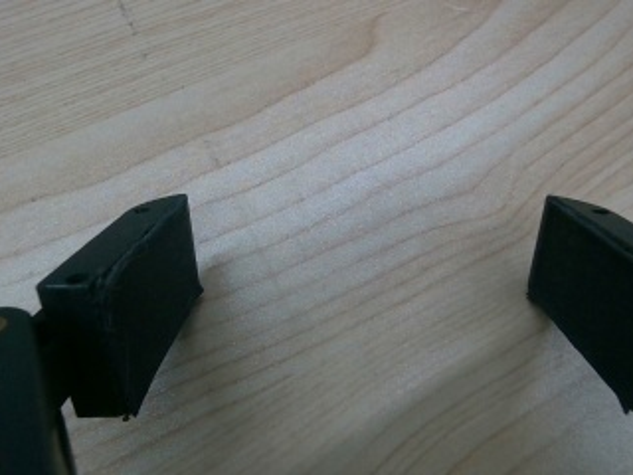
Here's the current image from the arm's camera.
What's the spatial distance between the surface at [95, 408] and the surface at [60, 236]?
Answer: Looks like 0.056 m.
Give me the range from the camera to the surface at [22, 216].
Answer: Approximately 0.113 m.
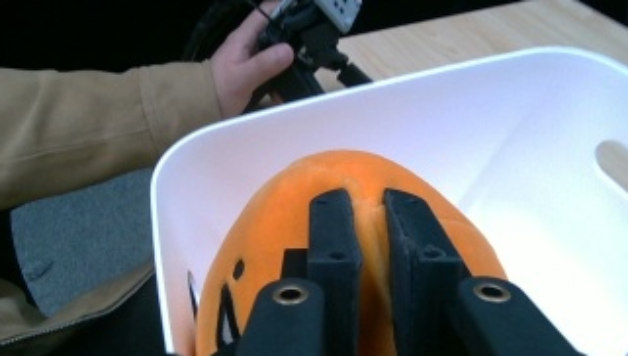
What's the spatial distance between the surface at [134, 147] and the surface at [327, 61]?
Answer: Looks like 0.199 m.
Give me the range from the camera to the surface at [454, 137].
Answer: Approximately 0.273 m.
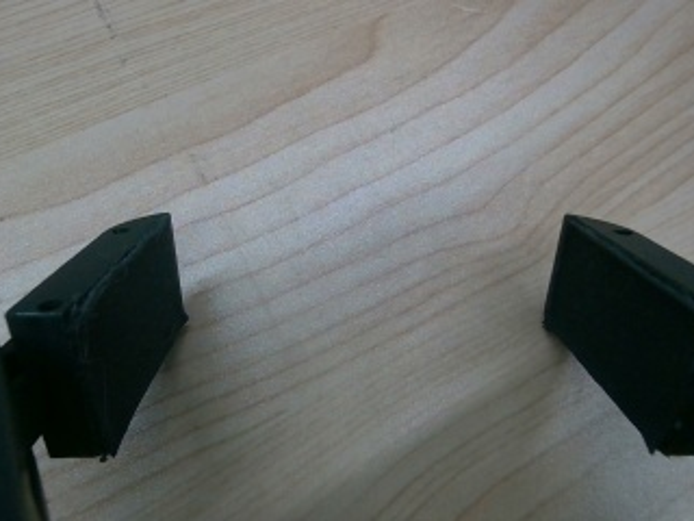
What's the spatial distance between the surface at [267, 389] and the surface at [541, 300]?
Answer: Looks like 0.064 m.
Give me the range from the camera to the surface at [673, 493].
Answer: Approximately 0.092 m.
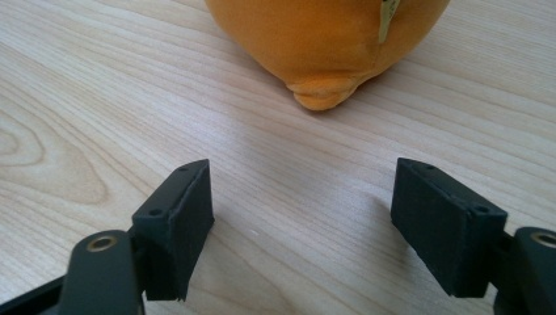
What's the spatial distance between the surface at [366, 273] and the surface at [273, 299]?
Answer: Looks like 0.033 m.
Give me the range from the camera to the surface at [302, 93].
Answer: Approximately 0.120 m.
